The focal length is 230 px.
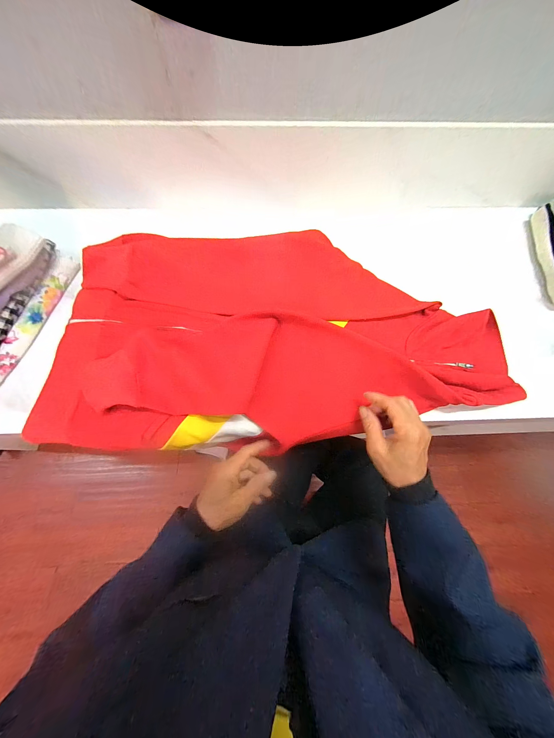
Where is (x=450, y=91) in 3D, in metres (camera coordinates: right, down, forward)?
(0.374, -0.599, 0.502)

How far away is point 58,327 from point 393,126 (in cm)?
75.2

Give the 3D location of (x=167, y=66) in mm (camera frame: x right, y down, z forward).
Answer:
(-158, -435, 334)

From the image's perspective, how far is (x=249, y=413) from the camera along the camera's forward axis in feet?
1.146

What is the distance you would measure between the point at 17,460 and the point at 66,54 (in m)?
1.288

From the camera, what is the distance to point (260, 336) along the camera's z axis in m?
0.385

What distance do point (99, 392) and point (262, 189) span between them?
0.550 meters

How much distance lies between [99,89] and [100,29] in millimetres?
66

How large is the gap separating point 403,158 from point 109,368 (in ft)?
2.316

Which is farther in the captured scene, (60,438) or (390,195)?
(390,195)

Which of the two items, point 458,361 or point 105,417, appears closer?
point 105,417

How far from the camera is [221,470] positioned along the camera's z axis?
307 millimetres

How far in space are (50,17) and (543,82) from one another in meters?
0.789

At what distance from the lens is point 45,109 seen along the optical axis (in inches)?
15.21

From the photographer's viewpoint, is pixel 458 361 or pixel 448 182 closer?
pixel 458 361

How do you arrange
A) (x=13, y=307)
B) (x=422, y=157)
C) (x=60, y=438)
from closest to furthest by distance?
(x=60, y=438) → (x=13, y=307) → (x=422, y=157)

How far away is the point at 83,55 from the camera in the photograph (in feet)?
1.085

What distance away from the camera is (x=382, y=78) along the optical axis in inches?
20.04

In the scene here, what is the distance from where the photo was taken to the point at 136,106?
37.8 cm

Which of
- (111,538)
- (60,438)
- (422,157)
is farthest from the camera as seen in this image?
(111,538)

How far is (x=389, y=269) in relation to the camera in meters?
0.653

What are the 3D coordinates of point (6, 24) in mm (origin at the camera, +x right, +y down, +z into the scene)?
(-356, -453, 306)

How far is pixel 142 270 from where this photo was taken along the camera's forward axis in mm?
435
